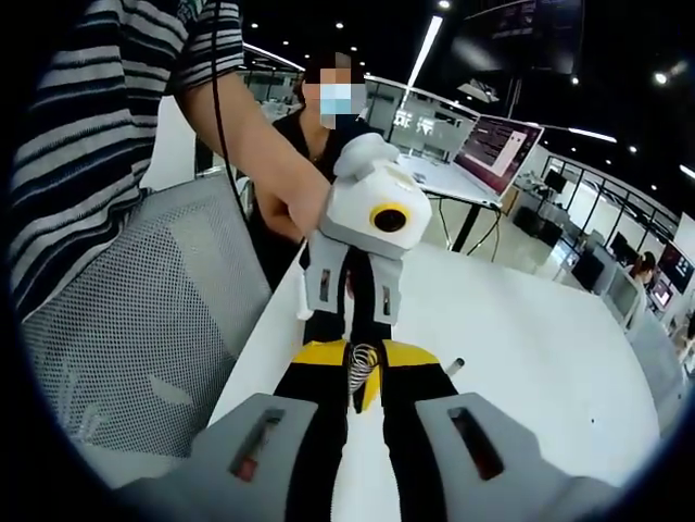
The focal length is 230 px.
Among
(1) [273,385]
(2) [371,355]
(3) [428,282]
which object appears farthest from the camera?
(3) [428,282]

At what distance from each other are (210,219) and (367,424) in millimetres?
268

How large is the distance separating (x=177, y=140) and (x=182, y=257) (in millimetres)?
2585

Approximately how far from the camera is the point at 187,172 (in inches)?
76.59

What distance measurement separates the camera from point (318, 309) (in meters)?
0.15

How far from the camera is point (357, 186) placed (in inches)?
5.82

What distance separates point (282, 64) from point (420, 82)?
2978mm

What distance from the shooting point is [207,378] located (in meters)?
0.18

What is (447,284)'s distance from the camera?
1.446ft

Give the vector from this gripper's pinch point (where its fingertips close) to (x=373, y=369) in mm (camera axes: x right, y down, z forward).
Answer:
(7, 22, 21)

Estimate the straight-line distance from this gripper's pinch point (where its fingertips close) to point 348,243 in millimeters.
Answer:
87

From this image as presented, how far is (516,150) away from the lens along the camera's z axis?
472mm

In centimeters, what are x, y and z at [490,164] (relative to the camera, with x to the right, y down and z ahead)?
(39.5, -25.2, 57.0)

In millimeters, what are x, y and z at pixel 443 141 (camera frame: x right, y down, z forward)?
(1907, -2383, 4452)

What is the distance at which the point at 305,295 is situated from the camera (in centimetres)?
15.6

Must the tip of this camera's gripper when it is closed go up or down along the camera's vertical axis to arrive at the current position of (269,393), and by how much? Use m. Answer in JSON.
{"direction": "down", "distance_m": 0.083}

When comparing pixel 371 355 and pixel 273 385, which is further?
pixel 273 385

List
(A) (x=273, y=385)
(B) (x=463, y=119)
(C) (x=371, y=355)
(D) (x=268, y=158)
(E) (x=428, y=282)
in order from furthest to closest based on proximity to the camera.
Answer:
(B) (x=463, y=119), (E) (x=428, y=282), (D) (x=268, y=158), (A) (x=273, y=385), (C) (x=371, y=355)

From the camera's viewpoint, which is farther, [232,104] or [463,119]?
[463,119]

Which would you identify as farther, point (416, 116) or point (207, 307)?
point (416, 116)

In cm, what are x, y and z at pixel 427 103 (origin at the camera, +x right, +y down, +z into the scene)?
(155.2, -323.3, 420.8)

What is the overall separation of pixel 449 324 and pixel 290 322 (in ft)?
0.81

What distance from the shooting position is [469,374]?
10.22 inches

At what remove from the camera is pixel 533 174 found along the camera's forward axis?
393.8 cm

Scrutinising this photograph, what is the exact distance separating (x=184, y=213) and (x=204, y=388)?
0.18 metres

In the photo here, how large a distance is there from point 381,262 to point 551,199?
17.024 feet

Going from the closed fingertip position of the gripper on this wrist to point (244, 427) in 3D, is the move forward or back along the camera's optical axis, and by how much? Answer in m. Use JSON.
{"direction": "back", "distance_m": 0.083}
